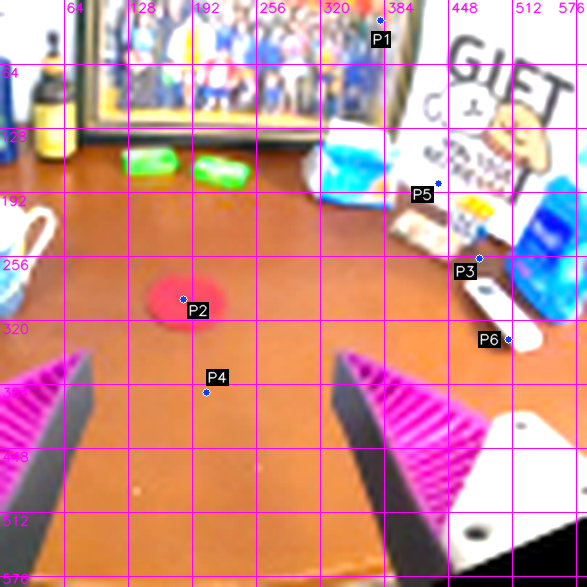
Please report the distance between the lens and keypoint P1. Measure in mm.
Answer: 790
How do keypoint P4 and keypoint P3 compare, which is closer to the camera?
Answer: keypoint P4
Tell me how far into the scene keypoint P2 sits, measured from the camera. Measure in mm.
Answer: 569
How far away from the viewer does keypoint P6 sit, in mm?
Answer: 605
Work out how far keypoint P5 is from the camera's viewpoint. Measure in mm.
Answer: 817
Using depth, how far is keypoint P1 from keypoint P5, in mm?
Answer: 303
